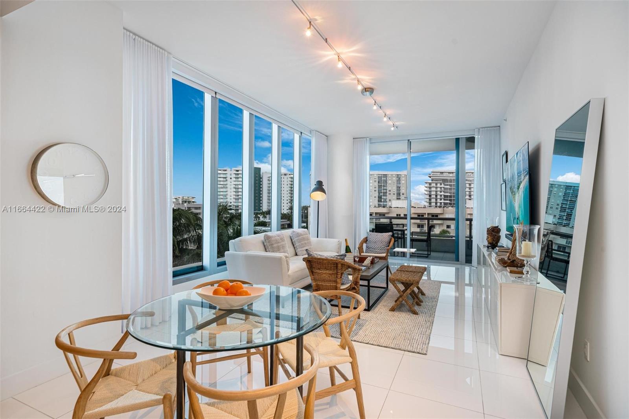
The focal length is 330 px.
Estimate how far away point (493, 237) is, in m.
4.520
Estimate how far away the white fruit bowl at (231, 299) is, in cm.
185.0
